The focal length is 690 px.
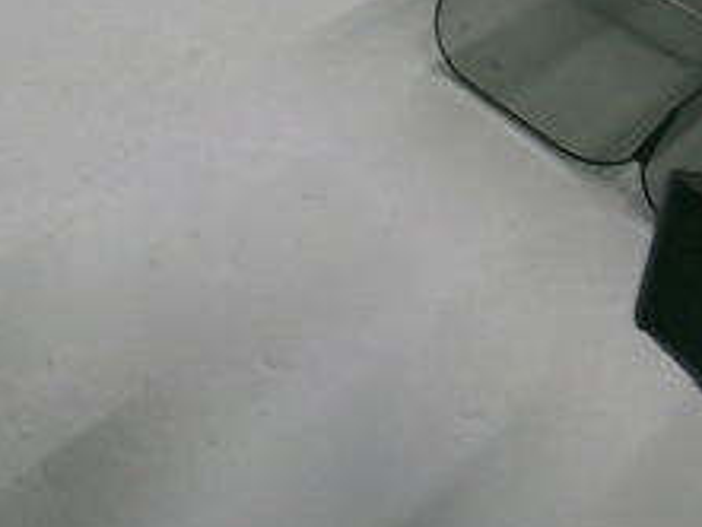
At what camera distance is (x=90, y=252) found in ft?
0.421

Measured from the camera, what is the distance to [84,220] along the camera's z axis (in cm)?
13.2

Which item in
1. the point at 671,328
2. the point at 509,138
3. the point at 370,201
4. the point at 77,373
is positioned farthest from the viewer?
the point at 509,138

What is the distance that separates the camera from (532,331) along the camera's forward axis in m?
0.139

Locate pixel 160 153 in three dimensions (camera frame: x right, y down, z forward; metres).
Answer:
(-0.042, -0.024, 0.146)

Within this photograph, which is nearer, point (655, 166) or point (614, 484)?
point (614, 484)

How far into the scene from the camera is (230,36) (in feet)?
0.567

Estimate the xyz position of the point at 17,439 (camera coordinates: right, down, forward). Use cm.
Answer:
(-5.4, 2.9, 10.6)

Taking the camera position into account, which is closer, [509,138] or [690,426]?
[690,426]

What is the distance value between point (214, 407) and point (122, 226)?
0.043 m

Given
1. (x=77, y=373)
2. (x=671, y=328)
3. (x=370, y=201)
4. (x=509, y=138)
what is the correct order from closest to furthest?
(x=671, y=328), (x=77, y=373), (x=370, y=201), (x=509, y=138)

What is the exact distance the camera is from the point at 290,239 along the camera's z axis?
0.140 metres

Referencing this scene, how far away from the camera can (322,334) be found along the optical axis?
0.422 ft

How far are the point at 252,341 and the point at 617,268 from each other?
0.080 metres

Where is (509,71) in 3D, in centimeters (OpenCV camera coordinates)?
(3.7, -4.6, 16.7)

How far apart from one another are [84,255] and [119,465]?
0.042 meters

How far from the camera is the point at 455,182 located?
6.24 inches

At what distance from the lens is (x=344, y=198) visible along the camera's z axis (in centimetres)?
14.9

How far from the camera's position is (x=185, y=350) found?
121 mm

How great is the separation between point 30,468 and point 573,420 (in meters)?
0.094

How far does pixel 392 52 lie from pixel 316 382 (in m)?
0.098

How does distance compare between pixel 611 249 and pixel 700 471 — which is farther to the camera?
pixel 611 249

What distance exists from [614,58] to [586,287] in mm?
48
